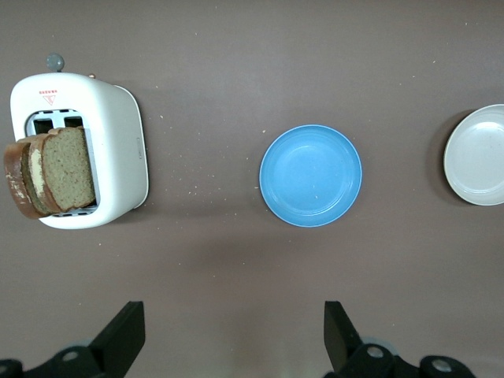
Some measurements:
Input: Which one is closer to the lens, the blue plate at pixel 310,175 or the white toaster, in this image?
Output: white toaster
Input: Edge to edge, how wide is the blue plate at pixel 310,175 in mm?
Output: 199
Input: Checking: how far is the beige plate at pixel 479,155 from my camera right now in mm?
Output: 604
